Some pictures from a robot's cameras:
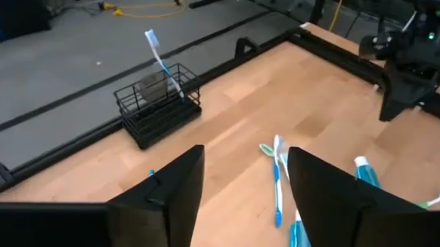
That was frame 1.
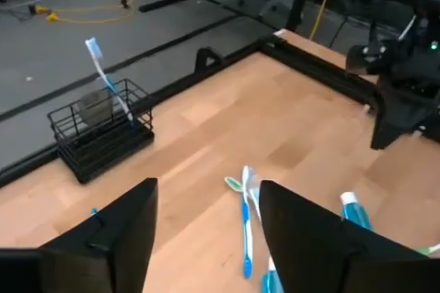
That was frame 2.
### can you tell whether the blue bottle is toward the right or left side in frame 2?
right

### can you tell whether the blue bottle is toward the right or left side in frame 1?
right

